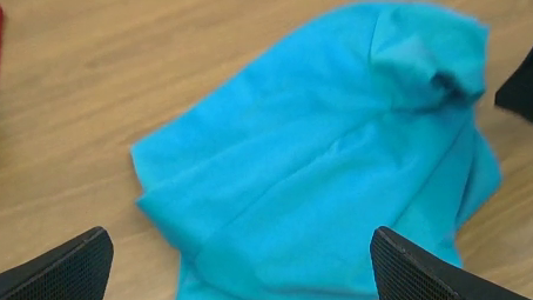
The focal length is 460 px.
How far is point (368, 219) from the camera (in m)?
0.33
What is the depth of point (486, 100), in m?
0.42
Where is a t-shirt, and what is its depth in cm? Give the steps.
Position in the image: (324, 152)
Opposite edges: (157, 228), (475, 111)
Size in the image = √((475 - 157)² + (228 - 111)²) = 339 px
Real size ≈ 27.7 cm
Depth = focal length × real size / size in the image = 460 × 27.7 / 339 = 37.6 cm
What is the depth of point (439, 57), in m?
0.40
